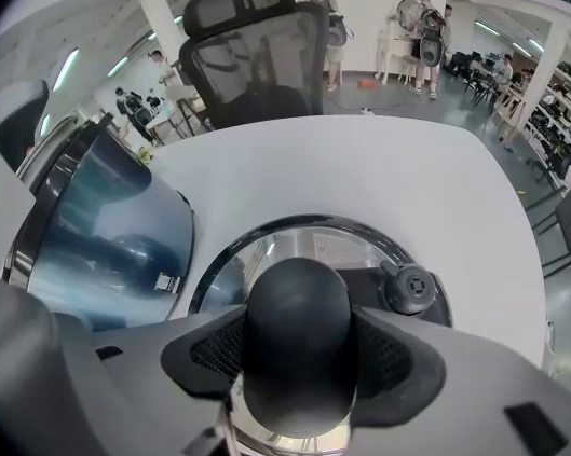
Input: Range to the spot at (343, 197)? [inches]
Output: It's roughly 8.0 in from the lens.
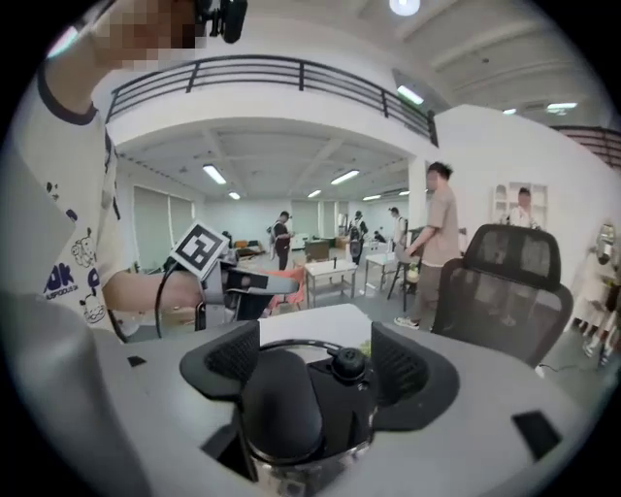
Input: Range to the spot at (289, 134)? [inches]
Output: It's roughly 81.4 in from the lens.
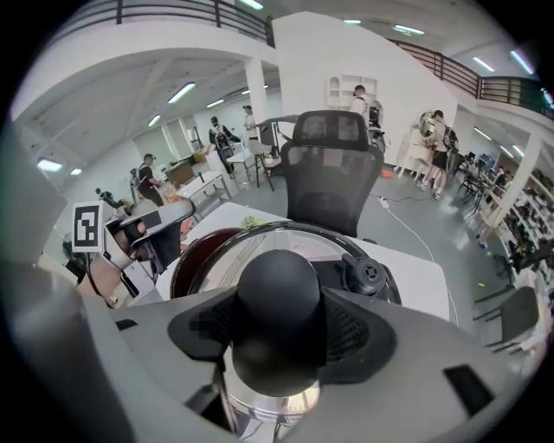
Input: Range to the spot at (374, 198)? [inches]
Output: It's roughly 69.1 in from the lens.
